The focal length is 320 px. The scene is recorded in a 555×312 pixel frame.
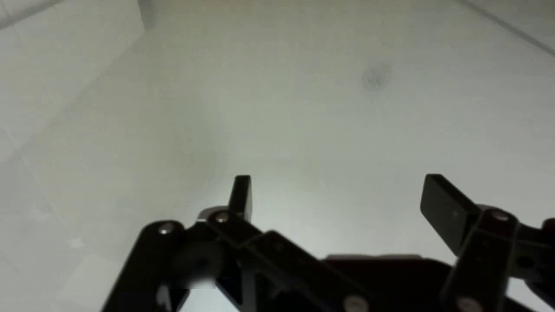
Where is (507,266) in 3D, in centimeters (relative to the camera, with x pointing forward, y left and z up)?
(8.5, -6.1, -2.9)

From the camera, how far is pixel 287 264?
8.5cm

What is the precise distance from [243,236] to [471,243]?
0.069m

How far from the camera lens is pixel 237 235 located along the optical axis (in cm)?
10.5

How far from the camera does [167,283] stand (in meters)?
0.084

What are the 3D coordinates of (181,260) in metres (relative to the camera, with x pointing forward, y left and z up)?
(0.109, 0.034, -0.036)

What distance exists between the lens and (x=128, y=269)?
89 millimetres

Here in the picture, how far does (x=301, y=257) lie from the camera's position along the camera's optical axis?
3.44 inches

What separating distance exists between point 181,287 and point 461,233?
4.35 inches

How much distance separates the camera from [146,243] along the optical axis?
100mm

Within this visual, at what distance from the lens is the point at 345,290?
7.3 centimetres

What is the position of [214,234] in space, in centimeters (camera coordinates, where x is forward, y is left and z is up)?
(10.8, 2.2, -2.6)

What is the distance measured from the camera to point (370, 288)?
8.4 centimetres

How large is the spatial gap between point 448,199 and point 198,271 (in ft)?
0.352

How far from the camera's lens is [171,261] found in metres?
0.092
